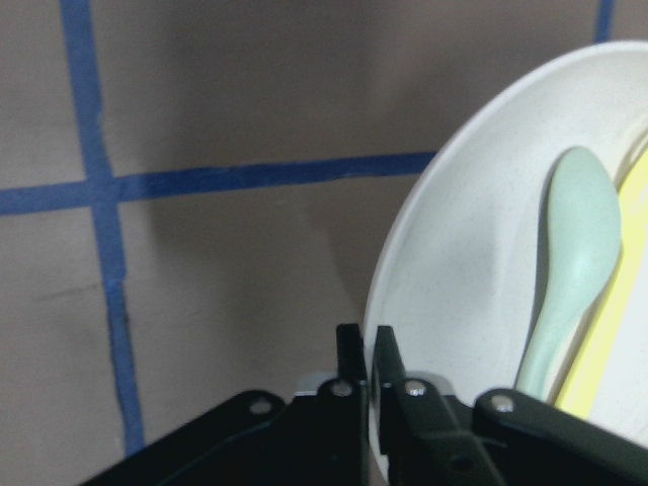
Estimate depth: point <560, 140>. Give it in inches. 6.6 in.
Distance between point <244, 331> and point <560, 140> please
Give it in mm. 158 mm.
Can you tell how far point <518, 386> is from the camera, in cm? 19.8 cm.
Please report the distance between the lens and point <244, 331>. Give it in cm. 22.8 cm.
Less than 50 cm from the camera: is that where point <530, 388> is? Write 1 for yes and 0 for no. 1
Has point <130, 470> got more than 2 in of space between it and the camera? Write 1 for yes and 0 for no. 1
